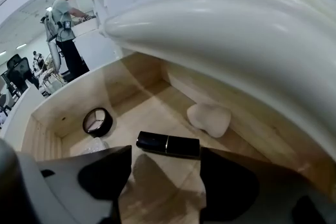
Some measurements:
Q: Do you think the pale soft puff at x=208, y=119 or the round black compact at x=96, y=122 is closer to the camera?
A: The nearer one is the pale soft puff.
